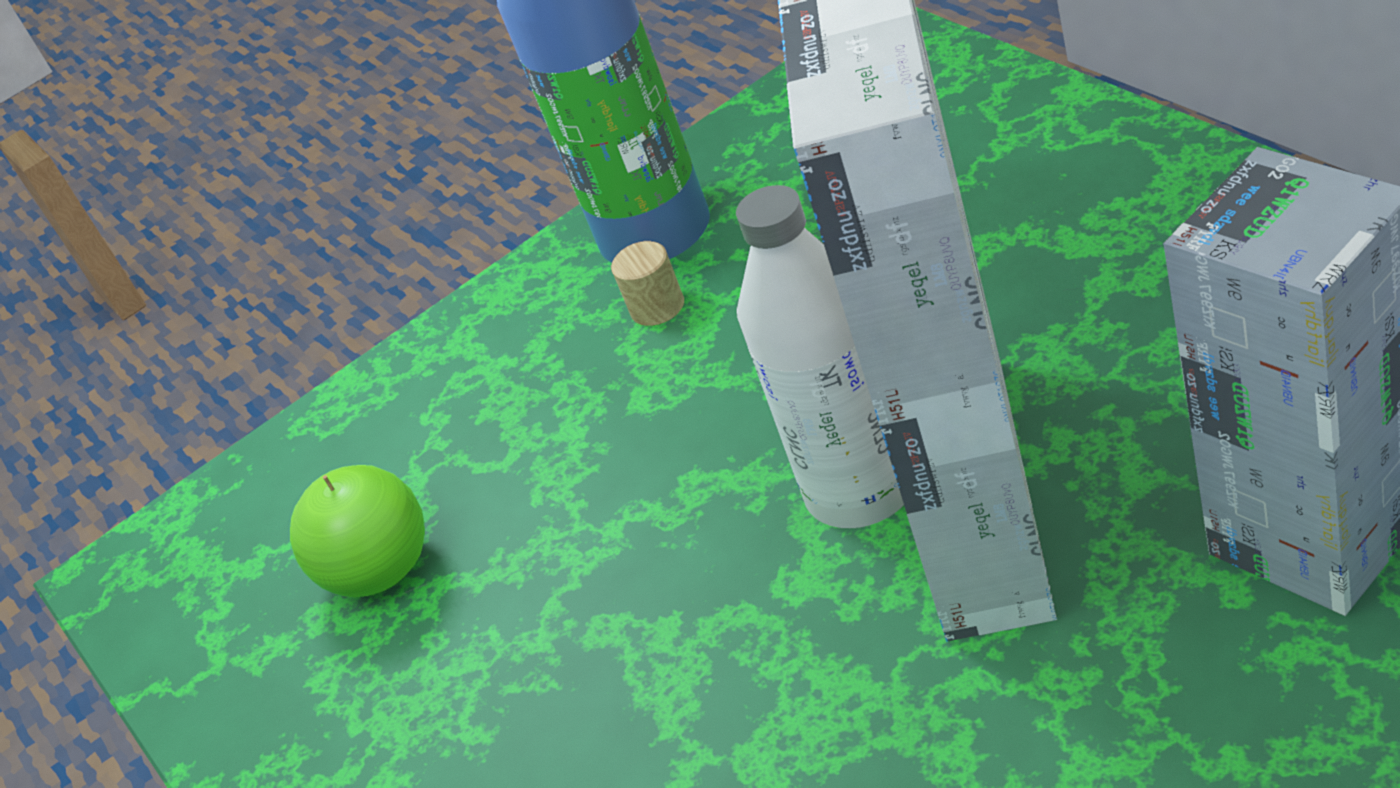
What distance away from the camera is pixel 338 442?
43.42 inches

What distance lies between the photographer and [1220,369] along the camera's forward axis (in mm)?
755

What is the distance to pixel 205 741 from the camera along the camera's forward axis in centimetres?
95.3

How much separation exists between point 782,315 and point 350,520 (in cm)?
27.0

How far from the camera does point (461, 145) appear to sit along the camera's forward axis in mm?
3009

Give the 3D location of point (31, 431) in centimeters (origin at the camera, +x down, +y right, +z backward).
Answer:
(5.8, -102.6, -276.7)

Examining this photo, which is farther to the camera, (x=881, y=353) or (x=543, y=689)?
(x=543, y=689)

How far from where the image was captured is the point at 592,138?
1.077m

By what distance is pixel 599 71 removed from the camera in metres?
1.047

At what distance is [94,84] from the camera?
3.565 m

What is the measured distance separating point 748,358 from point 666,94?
17.6 cm

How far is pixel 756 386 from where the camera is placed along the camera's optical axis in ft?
3.383

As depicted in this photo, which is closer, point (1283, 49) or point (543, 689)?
point (543, 689)

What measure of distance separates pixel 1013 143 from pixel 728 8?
2025 mm

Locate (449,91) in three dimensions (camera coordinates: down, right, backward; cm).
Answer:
(-52.8, -43.8, -314.9)

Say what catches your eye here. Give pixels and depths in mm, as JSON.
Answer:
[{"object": "box", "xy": [915, 303], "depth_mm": 719}]

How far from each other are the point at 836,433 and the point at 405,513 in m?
0.245

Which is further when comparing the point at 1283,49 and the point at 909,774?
the point at 1283,49
